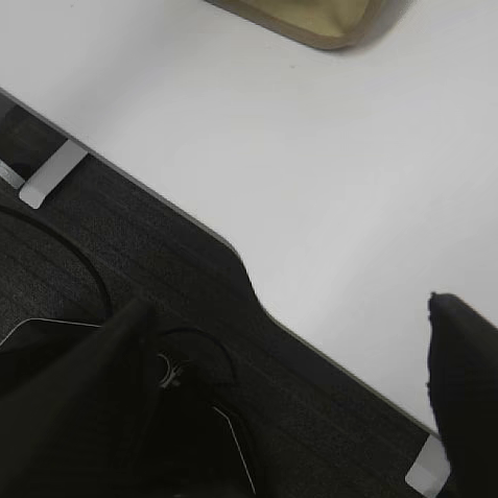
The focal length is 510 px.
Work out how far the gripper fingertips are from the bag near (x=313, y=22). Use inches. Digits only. 12.3
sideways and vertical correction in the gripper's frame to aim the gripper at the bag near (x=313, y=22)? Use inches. right: 0.8 and up: 2.2
